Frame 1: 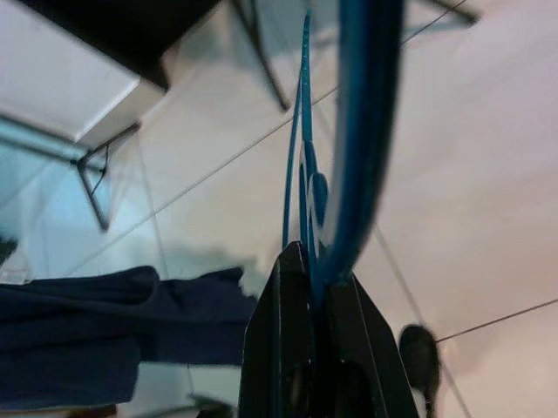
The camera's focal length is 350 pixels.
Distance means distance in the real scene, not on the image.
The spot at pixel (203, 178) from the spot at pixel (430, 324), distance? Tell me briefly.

About 0.631 m, straight-line.

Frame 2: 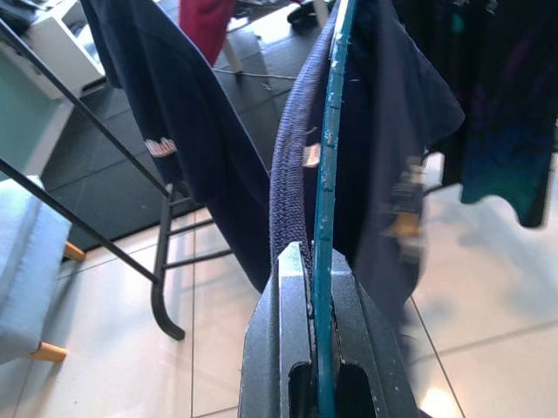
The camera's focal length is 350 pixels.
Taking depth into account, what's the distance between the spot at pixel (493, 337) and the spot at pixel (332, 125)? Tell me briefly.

Just about 0.750 m.

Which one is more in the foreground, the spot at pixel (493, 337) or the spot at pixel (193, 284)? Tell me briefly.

The spot at pixel (493, 337) is closer to the camera.

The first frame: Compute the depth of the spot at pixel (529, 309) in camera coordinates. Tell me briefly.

0.516 m.

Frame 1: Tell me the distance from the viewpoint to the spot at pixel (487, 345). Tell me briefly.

Roughly 0.530 m.

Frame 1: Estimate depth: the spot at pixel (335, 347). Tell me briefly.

Estimated at 0.065 m.

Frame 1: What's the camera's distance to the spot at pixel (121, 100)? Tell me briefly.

The depth is 1.084 m.

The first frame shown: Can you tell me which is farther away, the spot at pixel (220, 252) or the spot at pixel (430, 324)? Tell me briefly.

The spot at pixel (220, 252) is further.

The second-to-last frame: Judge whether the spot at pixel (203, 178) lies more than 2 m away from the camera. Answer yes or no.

no

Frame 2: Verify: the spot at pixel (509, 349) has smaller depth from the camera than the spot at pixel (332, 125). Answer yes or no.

no

